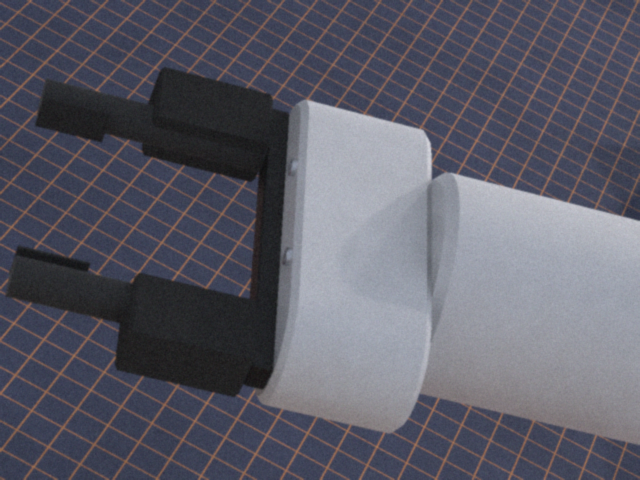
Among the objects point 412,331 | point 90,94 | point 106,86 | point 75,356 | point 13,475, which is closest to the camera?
point 412,331

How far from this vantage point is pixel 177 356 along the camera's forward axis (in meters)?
0.591

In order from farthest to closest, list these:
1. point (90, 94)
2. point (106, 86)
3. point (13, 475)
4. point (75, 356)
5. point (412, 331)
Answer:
1. point (106, 86)
2. point (75, 356)
3. point (13, 475)
4. point (90, 94)
5. point (412, 331)

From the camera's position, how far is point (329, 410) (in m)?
0.604

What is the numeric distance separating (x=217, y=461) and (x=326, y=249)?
16.8cm

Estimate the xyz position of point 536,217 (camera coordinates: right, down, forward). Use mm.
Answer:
(59, -6, 627)

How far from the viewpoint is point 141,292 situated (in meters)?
0.594

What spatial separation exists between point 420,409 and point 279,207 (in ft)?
0.665

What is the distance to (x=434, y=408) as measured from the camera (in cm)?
82.4

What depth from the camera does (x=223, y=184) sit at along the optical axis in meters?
0.884

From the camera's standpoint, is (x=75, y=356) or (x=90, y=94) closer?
(x=90, y=94)

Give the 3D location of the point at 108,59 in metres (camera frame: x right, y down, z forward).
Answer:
(-0.085, -0.072, 0.921)

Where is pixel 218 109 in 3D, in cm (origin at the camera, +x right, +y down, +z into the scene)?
(-2.9, -3.7, 64.9)

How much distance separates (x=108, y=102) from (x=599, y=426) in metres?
0.164

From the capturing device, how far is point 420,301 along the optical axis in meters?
0.609

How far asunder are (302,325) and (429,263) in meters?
0.047

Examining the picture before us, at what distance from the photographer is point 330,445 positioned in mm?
787

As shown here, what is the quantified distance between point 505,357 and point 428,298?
2.7cm

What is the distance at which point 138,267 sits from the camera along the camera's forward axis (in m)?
0.824

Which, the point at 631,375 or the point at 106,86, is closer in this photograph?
the point at 631,375

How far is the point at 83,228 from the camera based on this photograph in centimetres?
82.9

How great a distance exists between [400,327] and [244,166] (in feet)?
0.261
